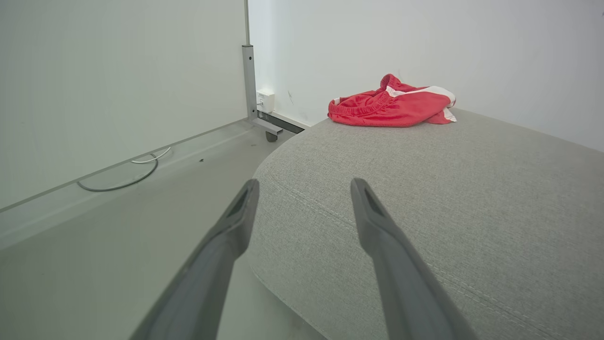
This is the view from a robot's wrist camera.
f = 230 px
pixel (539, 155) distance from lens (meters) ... 0.334
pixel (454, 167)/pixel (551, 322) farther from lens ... pixel (454, 167)
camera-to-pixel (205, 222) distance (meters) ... 0.638
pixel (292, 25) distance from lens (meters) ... 0.899
